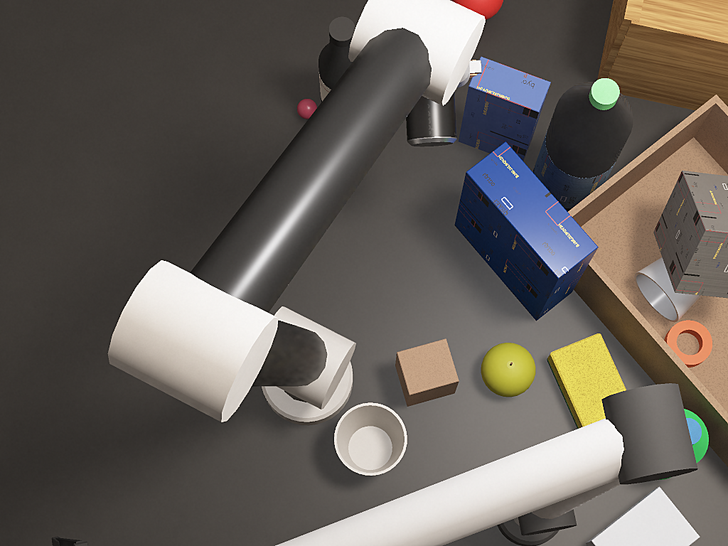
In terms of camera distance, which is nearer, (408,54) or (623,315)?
(408,54)

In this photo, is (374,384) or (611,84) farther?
(374,384)

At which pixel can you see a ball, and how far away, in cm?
(306,108), 178.3 cm

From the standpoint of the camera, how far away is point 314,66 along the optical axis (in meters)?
1.83

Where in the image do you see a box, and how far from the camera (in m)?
[502,108], 1.643 m

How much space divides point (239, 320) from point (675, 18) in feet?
2.80

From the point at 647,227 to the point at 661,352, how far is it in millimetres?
210

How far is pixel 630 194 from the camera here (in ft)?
5.83

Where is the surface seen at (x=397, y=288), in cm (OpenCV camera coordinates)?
(4.2, 1.9, 174.8)

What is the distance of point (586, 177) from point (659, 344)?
0.688 ft

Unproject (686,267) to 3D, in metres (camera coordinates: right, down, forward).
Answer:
(0.364, -0.006, 1.582)

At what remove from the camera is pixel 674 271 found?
63.47 inches

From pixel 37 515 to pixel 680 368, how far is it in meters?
0.78

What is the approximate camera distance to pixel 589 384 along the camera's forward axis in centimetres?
167.9

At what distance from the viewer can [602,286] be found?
164.2 cm

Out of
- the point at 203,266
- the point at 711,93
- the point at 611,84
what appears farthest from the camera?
the point at 711,93

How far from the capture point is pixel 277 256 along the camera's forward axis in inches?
40.68

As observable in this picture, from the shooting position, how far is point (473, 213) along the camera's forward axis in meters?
1.66

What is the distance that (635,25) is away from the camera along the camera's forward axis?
162.5 cm
